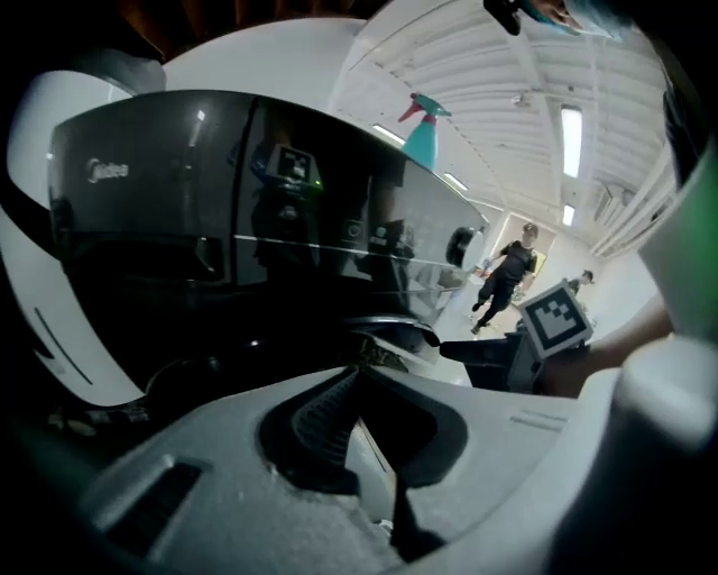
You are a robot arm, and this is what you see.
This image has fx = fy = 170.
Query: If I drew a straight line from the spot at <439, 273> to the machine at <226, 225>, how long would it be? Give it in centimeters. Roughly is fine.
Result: 25 centimeters
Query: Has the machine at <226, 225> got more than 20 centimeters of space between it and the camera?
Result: No
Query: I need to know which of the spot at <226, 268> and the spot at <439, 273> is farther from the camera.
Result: The spot at <439, 273>
